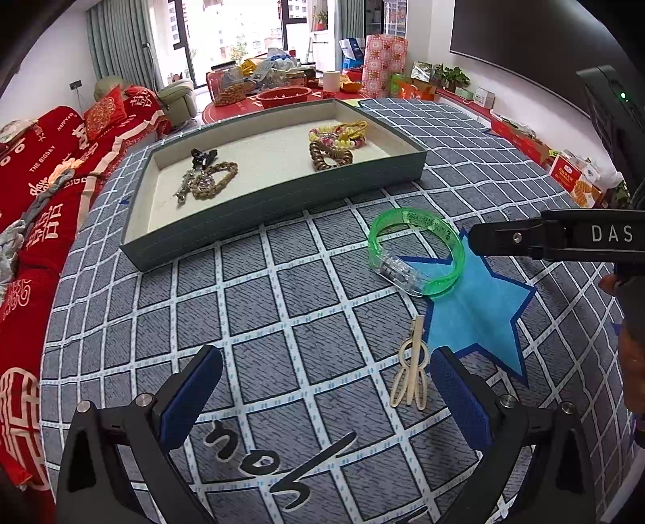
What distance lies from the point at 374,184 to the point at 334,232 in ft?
0.22

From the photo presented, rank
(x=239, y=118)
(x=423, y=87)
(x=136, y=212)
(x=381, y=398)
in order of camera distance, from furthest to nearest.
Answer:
(x=423, y=87) > (x=239, y=118) > (x=136, y=212) > (x=381, y=398)

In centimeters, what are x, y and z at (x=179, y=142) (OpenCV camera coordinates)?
(-20.4, -18.6, 26.8)

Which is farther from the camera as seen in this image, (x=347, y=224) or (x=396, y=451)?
(x=347, y=224)

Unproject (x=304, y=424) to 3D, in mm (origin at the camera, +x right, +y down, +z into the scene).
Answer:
(-11, 78, 114)

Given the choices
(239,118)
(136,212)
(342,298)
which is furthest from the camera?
(239,118)

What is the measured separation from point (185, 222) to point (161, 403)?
13.6 centimetres

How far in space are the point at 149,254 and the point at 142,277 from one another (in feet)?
0.08

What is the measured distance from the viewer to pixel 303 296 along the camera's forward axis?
159 mm

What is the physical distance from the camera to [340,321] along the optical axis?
0.486 feet

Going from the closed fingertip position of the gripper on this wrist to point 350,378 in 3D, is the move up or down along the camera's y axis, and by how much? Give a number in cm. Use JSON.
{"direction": "down", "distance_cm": 2.2}

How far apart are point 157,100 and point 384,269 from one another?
2384mm

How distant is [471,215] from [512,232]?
0.395 feet

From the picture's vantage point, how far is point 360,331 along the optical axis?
14.4 cm

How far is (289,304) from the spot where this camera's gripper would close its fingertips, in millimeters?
37

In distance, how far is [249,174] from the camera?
0.24 m

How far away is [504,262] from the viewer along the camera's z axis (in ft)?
0.56

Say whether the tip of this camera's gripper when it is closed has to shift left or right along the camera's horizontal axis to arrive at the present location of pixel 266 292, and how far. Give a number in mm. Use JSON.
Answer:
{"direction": "left", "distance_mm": 38}

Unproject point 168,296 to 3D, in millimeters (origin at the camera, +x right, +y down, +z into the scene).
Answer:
(-118, 15, 160)

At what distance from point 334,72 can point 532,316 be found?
1.10 meters

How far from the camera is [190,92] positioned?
1.58 metres

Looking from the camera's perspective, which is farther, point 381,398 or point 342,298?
point 342,298

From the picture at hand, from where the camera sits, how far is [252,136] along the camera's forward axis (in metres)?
0.31

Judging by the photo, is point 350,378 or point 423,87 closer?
point 350,378

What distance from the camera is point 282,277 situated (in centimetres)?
16.7

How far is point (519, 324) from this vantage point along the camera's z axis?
0.14m

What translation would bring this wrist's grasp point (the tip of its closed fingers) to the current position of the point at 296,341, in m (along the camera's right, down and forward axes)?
(-0.016, 0.004, 0.010)
